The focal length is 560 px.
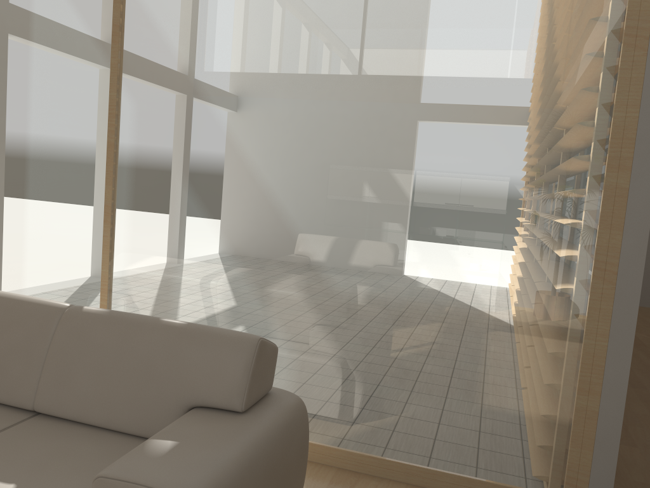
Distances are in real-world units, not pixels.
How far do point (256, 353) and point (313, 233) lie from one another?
2.95 ft

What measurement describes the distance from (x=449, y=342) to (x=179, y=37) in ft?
6.94

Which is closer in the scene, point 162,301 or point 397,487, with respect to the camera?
point 397,487

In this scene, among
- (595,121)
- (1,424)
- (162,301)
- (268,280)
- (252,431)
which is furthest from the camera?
(162,301)

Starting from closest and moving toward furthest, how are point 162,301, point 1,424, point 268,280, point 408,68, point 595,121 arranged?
point 1,424, point 595,121, point 408,68, point 268,280, point 162,301

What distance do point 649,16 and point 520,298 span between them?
131cm

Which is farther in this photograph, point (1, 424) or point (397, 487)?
point (397, 487)

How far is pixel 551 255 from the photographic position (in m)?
2.54

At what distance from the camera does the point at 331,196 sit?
111 inches

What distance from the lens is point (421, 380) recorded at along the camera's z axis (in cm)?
275

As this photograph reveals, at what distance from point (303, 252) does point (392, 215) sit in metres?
0.50

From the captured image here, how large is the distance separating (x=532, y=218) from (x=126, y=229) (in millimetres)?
2165

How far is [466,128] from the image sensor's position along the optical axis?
2.61 m

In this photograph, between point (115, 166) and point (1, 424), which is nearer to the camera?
point (1, 424)

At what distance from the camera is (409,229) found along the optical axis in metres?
2.72

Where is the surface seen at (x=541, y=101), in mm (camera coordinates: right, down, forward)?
(964, -631, 2504)

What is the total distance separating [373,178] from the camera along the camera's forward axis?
9.02ft

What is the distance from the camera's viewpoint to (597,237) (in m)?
2.47

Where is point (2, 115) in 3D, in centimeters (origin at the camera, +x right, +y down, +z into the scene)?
(-196, -78, 342)

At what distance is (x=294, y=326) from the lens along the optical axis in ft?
9.60

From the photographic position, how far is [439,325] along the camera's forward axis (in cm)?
271

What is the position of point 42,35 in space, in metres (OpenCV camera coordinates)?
(-1.65, -1.22, 3.29)

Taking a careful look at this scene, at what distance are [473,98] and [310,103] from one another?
794 mm
